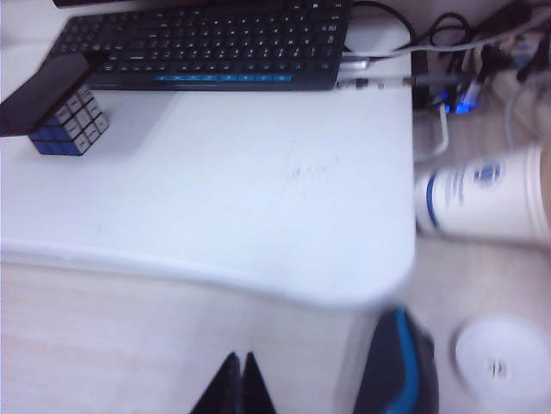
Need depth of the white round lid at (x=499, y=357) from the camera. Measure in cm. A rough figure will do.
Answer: Around 26 centimeters
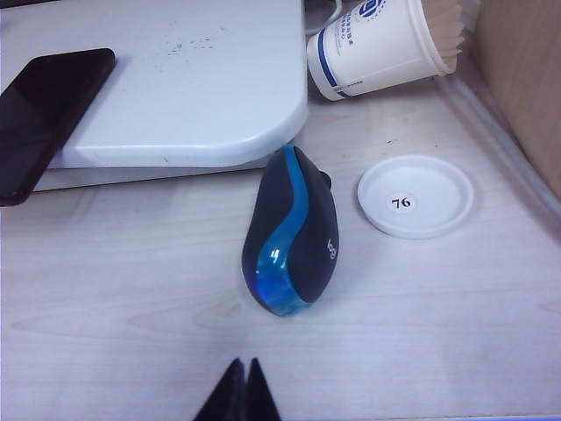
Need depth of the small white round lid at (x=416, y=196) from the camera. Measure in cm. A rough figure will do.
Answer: Around 25 centimeters
